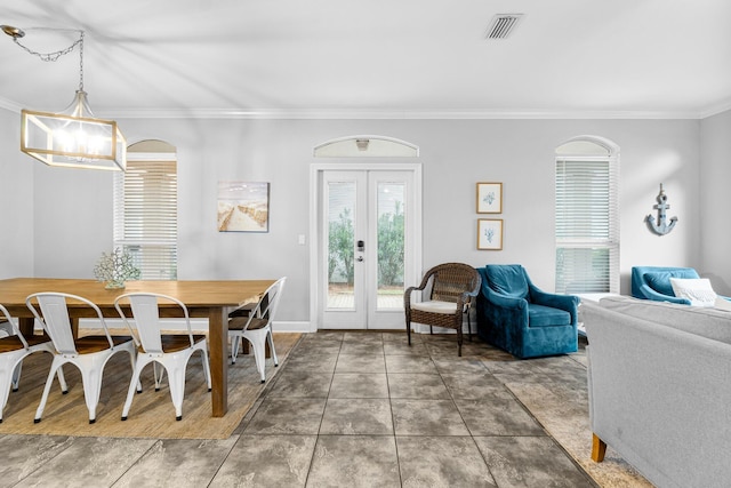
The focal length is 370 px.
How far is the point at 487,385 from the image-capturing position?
9.73ft

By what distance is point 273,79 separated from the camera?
369cm

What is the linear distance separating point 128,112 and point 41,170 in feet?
4.38

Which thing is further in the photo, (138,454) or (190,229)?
(190,229)

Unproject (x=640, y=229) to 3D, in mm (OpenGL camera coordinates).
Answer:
(3372, 182, -4566)

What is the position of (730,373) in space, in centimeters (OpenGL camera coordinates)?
(119, -42, -121)

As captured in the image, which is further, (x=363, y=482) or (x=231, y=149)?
(x=231, y=149)

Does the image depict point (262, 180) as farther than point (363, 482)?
Yes

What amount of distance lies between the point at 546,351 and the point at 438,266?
4.73ft

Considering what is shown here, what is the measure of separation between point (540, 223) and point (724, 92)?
2.25m

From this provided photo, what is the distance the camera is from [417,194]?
459 cm

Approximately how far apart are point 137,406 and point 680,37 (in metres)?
4.91

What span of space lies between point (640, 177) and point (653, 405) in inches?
159

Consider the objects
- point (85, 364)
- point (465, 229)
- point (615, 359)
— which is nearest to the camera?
point (615, 359)

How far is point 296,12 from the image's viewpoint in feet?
8.47

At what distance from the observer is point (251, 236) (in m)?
4.61

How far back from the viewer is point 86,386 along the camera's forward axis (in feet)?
7.66

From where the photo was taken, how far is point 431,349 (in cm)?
394

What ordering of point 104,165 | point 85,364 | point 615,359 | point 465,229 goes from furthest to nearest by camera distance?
point 465,229, point 104,165, point 85,364, point 615,359

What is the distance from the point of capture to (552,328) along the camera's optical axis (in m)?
3.63

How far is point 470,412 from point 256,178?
11.6 ft

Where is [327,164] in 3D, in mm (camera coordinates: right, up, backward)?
(-472, 986, -4590)

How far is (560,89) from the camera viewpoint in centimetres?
390
